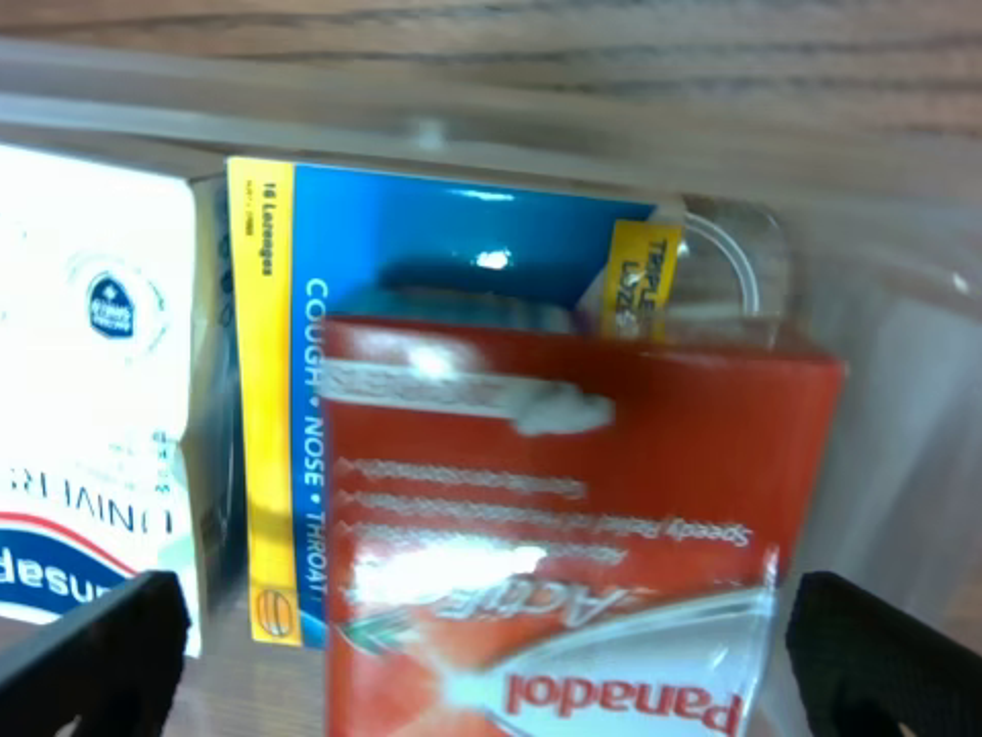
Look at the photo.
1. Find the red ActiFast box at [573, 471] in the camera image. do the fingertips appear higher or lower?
lower
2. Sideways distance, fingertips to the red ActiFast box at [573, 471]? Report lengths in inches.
right: 0.6 in
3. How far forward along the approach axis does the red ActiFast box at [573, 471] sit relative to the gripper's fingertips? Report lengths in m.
~0.014 m
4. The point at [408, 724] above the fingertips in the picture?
no
